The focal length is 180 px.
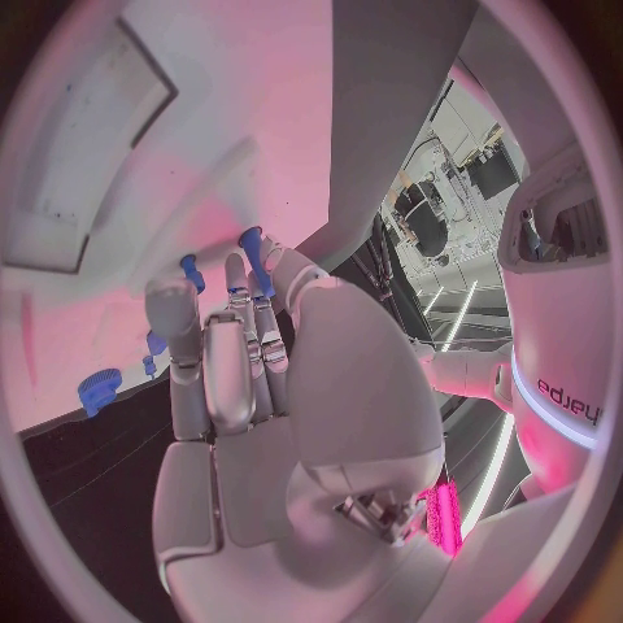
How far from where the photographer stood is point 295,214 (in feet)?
0.517

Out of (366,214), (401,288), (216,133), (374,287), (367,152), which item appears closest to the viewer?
(216,133)

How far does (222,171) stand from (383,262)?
67.1 cm

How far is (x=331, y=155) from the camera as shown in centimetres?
11.5

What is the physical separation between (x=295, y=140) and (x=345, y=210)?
16.8cm

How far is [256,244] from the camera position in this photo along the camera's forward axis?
4.74 inches

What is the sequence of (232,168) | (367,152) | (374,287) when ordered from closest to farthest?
(232,168) < (367,152) < (374,287)

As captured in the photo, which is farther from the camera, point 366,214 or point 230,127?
point 366,214

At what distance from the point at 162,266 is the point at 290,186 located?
9.9cm

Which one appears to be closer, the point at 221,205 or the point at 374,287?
the point at 221,205

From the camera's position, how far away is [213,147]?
0.059m

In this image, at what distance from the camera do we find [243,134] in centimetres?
6.3

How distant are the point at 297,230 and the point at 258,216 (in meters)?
0.071

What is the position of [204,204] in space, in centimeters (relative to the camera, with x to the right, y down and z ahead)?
(-5.4, -4.6, 7.9)

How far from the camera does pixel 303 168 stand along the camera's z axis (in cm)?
11.0

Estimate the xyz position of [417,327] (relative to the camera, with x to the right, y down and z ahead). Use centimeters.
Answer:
(102.7, 12.3, 141.3)

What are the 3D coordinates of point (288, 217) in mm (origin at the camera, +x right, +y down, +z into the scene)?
(-15, -70, 154)

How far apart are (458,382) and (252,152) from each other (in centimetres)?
50.3

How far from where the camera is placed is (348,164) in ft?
0.455

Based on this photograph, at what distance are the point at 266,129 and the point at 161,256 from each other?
0.083 meters

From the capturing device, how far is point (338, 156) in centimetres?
12.1

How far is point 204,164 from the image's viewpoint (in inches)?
2.43

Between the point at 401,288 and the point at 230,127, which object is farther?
the point at 401,288
